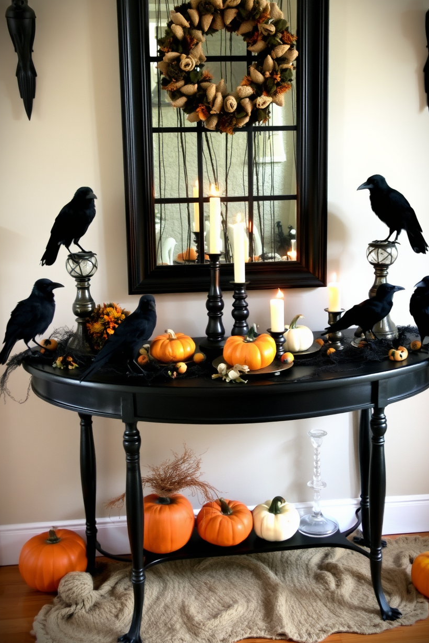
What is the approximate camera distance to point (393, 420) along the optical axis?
2.33 metres

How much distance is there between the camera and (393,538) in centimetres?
232

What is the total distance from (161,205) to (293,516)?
3.92ft

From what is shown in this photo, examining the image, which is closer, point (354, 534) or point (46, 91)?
point (46, 91)

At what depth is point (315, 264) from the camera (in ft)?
7.07

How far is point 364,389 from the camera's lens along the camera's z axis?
172 cm

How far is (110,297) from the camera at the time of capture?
7.05ft

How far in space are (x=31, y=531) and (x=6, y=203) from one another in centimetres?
125

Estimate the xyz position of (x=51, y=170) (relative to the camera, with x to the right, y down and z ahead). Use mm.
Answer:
(-576, -534, 2048)

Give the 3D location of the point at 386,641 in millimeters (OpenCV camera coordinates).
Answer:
(535, 994, 1801)

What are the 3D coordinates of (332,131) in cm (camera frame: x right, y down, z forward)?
(43, -70, 210)

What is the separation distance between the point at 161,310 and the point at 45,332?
1.42ft

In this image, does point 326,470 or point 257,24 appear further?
point 326,470

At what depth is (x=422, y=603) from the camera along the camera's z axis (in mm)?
1940

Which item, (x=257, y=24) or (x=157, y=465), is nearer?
(x=257, y=24)

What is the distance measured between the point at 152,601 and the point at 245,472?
1.88 feet

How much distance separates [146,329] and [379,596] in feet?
3.80

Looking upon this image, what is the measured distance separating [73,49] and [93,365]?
1123mm

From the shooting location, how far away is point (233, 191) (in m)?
2.09

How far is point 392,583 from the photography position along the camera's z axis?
6.71 ft

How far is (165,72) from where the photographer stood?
1.91m
